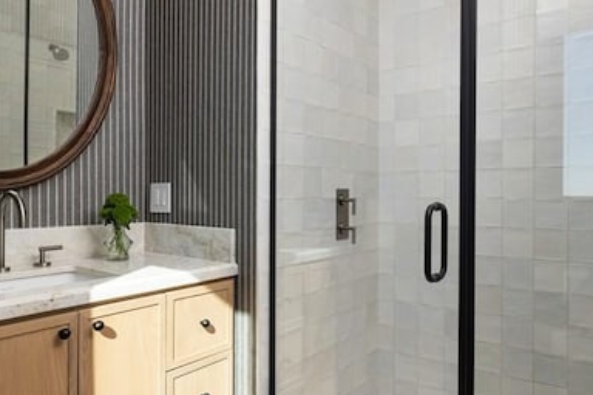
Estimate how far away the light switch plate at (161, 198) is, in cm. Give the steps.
Edge pixels: (160, 182), (160, 214)
Actual size ≈ 13.5 cm
Size in pixels = 214 − 182 = 32 px
Focal length ≈ 490 px
Distance = focal length × actual size ÷ size in pixels = 490 × 13.5 ÷ 32 = 206.7 cm
